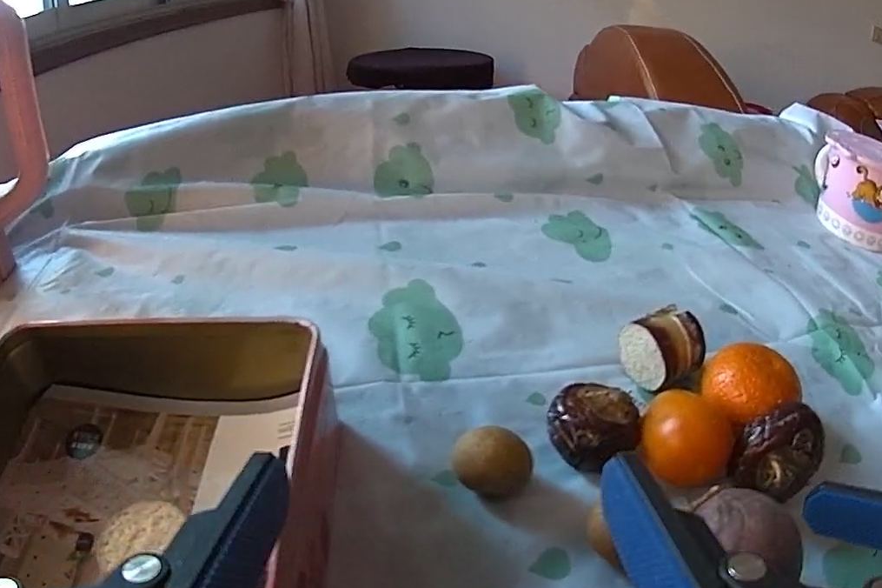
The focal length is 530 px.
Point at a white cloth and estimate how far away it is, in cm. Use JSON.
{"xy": [513, 221], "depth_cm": 35.2}
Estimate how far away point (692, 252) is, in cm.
31.9
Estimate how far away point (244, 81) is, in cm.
182.1
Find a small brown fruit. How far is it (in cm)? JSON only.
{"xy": [494, 464], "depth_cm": 17.0}
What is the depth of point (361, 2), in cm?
214.6
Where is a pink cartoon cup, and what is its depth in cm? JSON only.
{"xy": [865, 182], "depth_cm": 33.1}
